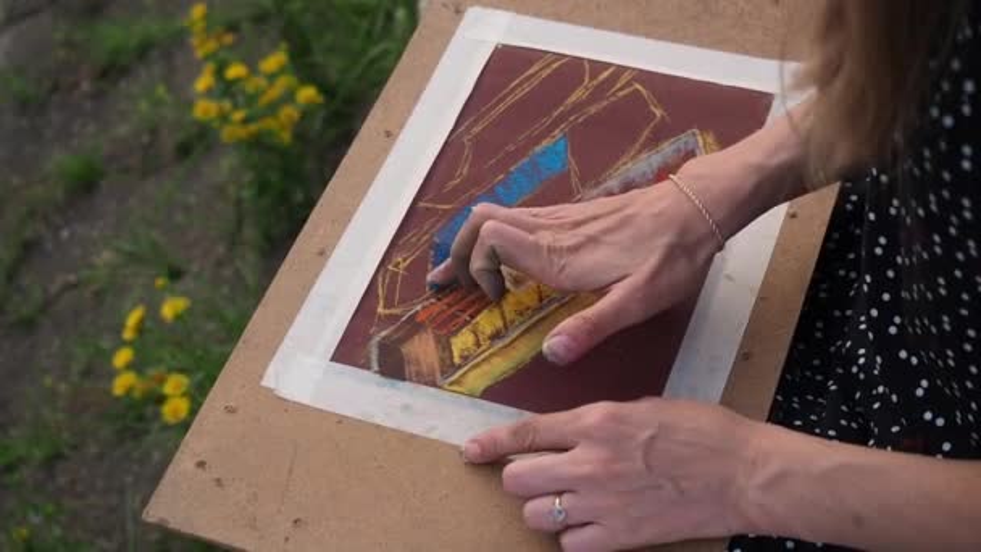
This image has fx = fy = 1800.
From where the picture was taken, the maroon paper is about forty-five inches away.
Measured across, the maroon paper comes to seven inches.
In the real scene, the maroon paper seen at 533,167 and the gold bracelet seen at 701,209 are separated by five inches, point to point.
